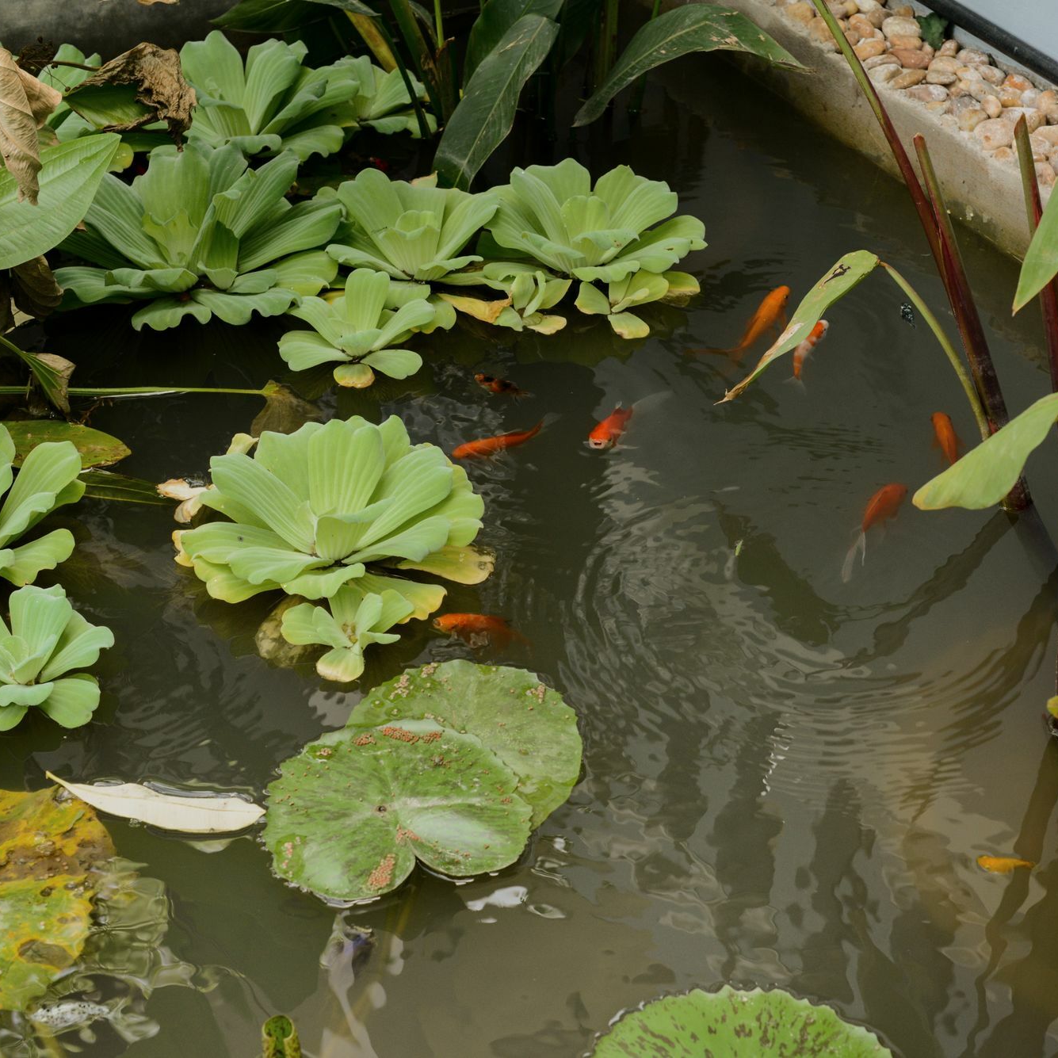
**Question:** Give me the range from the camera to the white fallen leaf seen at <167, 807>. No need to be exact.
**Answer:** 1.0 m

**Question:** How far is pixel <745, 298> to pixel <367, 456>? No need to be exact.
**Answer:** 0.4 m

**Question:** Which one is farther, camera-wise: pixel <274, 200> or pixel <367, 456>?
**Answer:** Pixel <274, 200>

